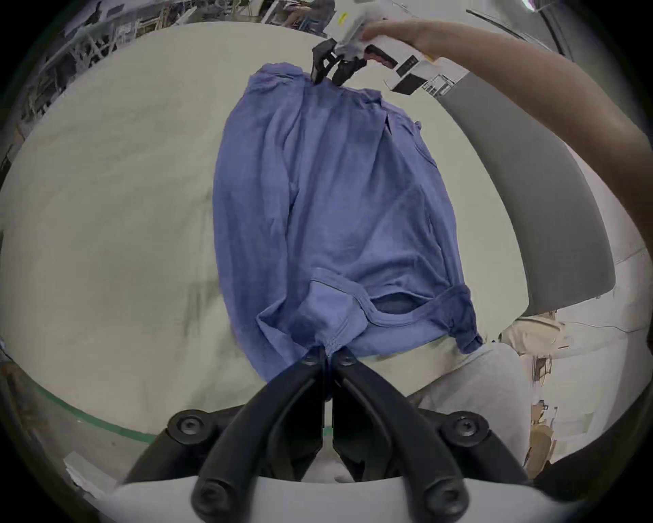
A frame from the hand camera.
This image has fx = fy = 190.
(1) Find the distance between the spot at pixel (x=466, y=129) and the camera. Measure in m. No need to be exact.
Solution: 0.79m
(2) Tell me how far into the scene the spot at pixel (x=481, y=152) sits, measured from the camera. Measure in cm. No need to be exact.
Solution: 73cm
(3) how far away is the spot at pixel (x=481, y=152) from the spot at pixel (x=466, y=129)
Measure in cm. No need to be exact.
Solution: 20cm
